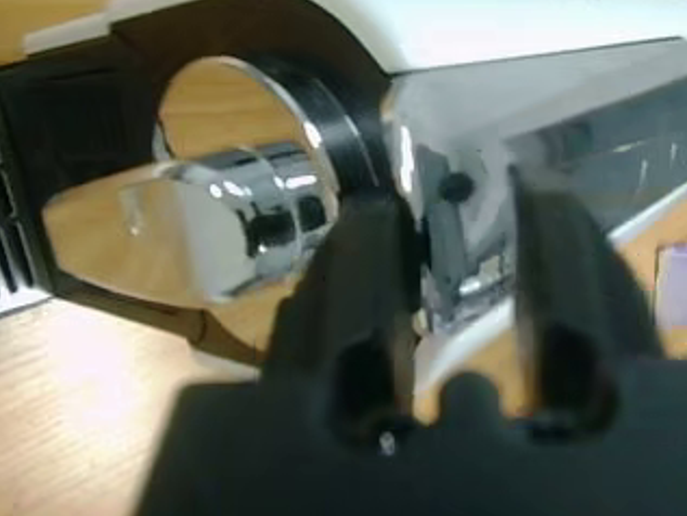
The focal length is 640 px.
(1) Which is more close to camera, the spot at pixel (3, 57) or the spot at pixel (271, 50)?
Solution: The spot at pixel (271, 50).
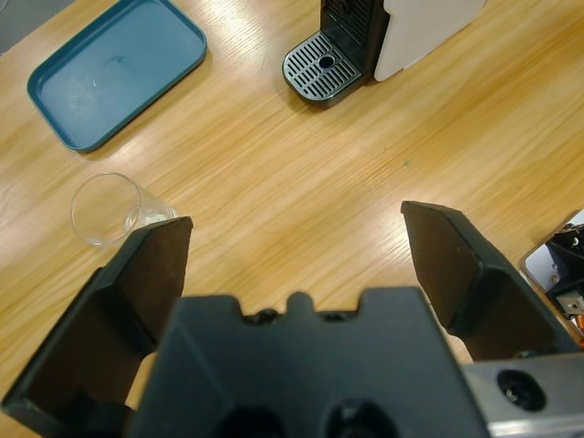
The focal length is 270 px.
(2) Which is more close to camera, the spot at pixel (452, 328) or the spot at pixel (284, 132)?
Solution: The spot at pixel (452, 328).
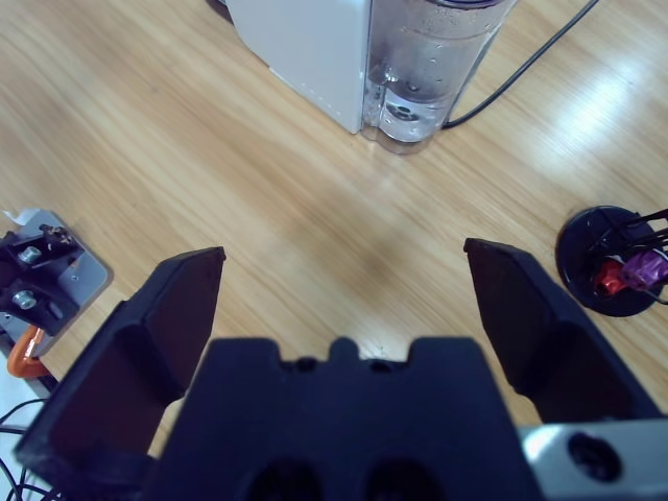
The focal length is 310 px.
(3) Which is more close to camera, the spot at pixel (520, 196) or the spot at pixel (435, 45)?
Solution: The spot at pixel (435, 45).
